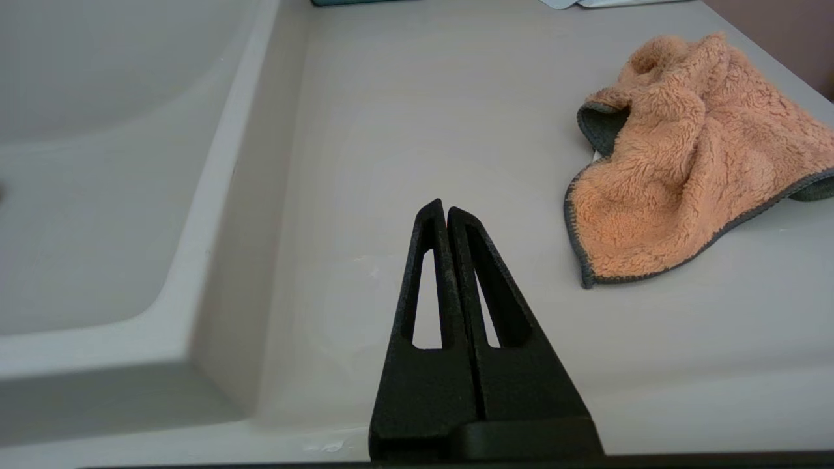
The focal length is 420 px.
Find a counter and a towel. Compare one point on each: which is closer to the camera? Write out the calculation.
Counter: pixel (404, 117), depth ≈ 29.5 cm
Towel: pixel (690, 169), depth ≈ 22.4 cm
Comparison: 22.4 < 29.5
Closer: towel
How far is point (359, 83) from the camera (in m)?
0.324
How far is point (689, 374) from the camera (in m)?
0.182
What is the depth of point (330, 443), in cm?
17.8
